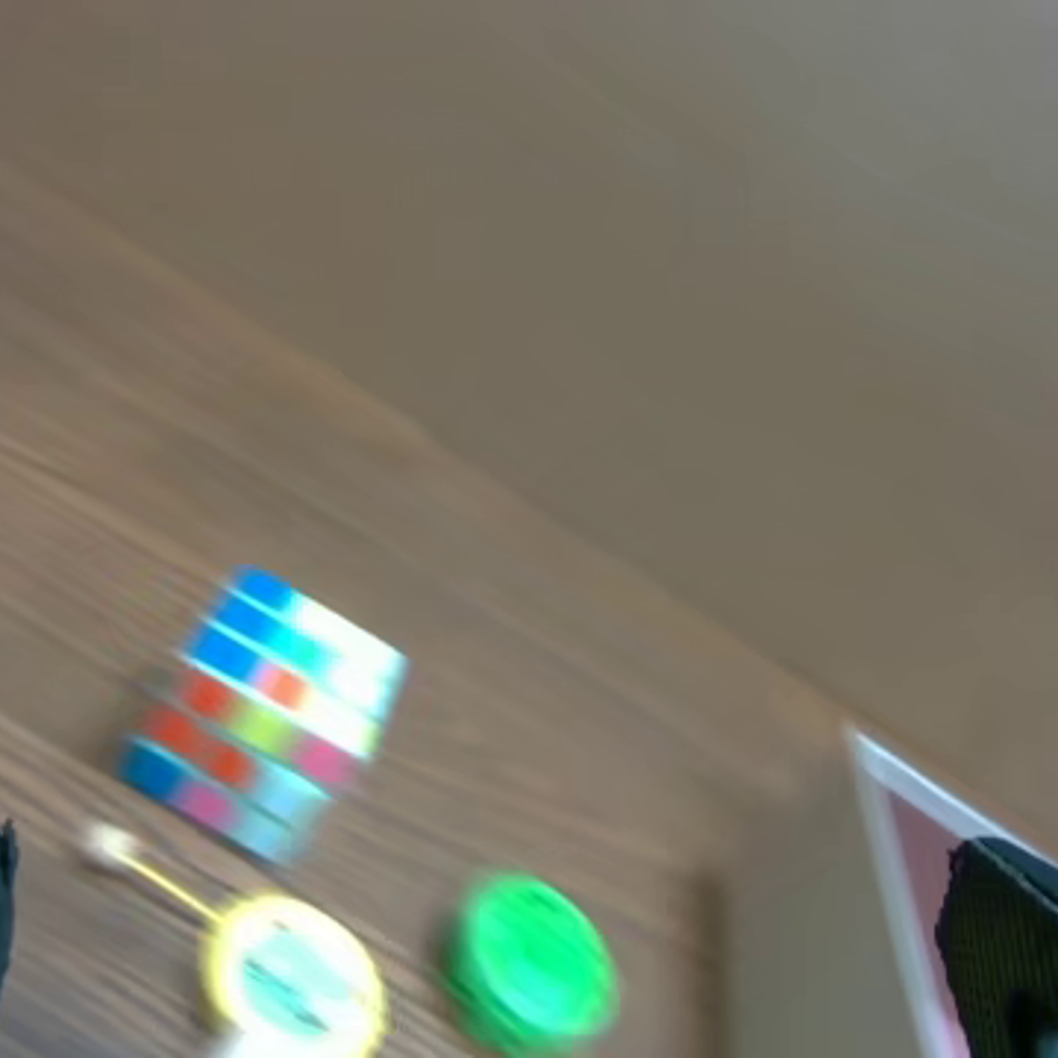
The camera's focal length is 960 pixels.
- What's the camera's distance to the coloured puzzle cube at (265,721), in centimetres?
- Close to 27.3 cm.
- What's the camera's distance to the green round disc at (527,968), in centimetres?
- Close to 29.6 cm.
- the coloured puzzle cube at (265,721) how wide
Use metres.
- Approximately 0.058 m.
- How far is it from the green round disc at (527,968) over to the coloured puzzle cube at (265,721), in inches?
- I'd say 4.5 in.
